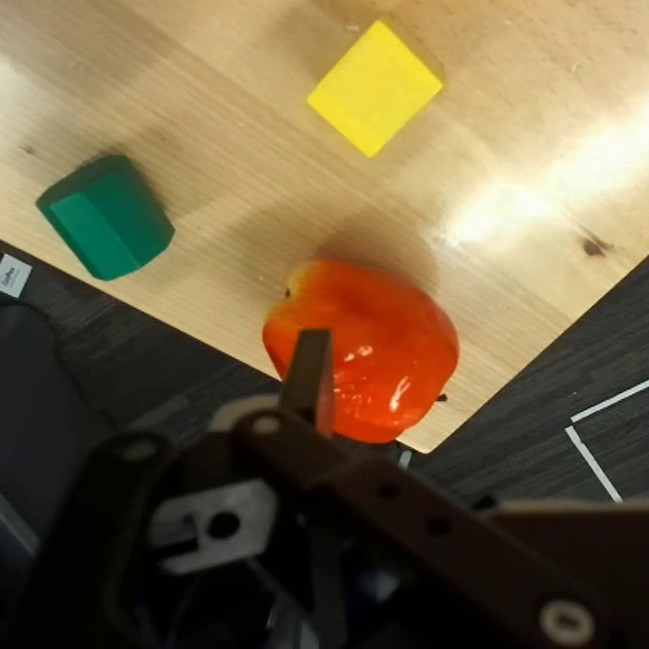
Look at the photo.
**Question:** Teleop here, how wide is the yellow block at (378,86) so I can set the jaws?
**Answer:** It measures about 4.1 centimetres.

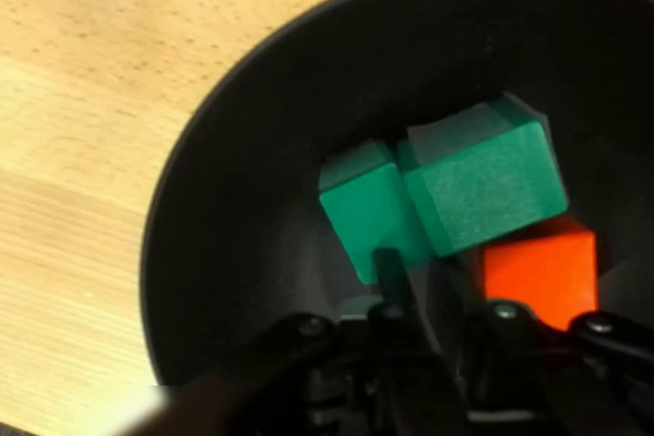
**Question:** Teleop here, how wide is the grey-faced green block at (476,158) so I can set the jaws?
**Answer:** It measures about 3.9 centimetres.

